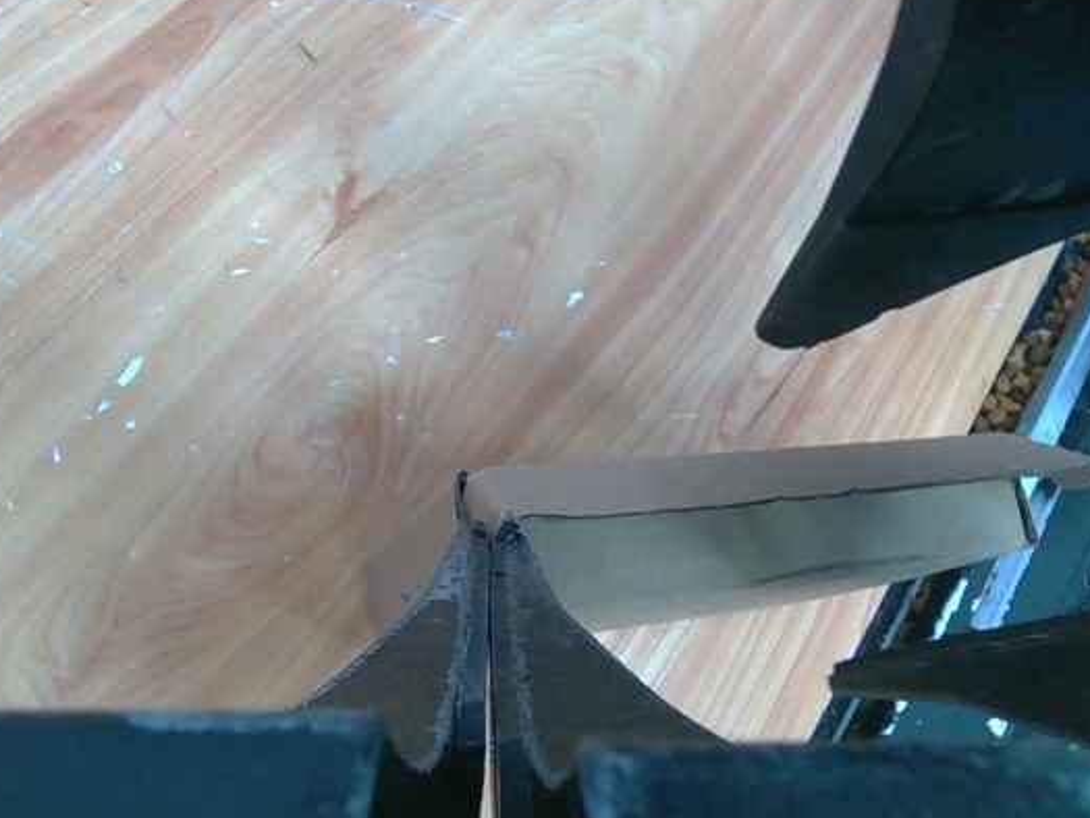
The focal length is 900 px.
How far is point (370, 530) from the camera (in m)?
0.233
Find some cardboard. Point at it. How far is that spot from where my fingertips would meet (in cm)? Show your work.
Where the fingertips would meet: at (491, 549), depth ≈ 14.9 cm
Cardboard: at (675, 538), depth ≈ 16.2 cm
Forward = object depth − fingertip depth = 16.2 − 14.9 = 1.3 cm
Right of the fingertips ≈ 3.3 cm
Down from the fingertips ≈ 0.0 cm
Distance = √(forward² + right² + down²) = √(1.3² + 3.3² + 0.0²) = 3.5 cm
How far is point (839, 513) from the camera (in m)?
0.175
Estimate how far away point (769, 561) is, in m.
0.168
